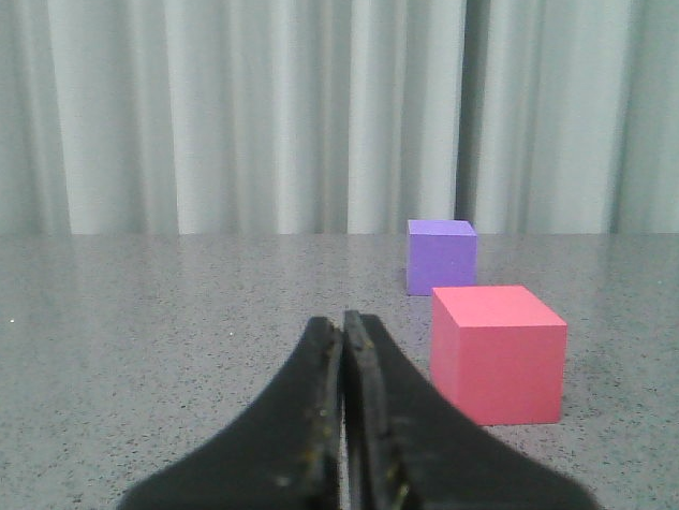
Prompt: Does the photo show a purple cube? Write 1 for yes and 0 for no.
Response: 1

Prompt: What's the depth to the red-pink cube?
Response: Around 29 cm

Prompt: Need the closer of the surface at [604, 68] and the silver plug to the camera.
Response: No silver plug in view

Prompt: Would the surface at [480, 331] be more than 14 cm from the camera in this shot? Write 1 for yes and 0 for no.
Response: 1

